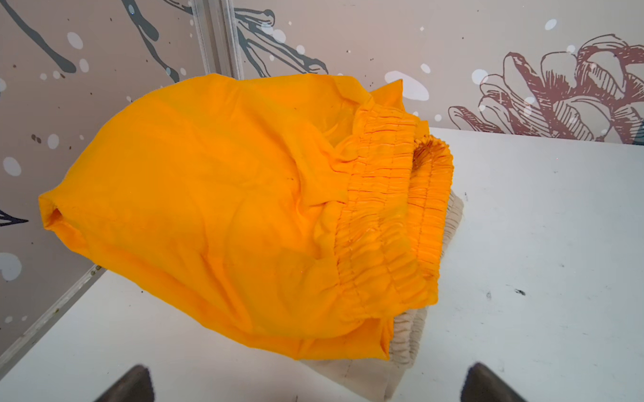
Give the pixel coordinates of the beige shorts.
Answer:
(405, 347)

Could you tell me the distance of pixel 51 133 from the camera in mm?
273

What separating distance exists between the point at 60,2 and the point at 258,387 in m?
0.336

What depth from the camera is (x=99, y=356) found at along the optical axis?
0.208 m

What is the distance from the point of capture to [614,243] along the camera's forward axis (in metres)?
0.284

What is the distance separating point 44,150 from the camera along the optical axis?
0.887ft

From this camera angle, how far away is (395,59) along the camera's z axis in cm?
44.0

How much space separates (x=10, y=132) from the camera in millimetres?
244

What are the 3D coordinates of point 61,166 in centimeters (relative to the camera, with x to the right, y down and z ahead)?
(-24.3, -3.0, 28.6)

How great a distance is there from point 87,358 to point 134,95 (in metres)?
0.263

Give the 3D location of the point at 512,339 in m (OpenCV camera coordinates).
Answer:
(0.125, 0.084, 0.219)

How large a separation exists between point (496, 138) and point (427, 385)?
13.26 inches

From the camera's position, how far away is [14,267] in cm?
25.9

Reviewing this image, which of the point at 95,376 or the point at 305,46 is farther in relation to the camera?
the point at 305,46

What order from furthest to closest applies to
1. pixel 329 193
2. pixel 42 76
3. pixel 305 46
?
pixel 305 46
pixel 42 76
pixel 329 193

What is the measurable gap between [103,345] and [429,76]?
1.475 feet

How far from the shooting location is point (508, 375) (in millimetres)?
200

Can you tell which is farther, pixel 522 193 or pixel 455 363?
pixel 522 193
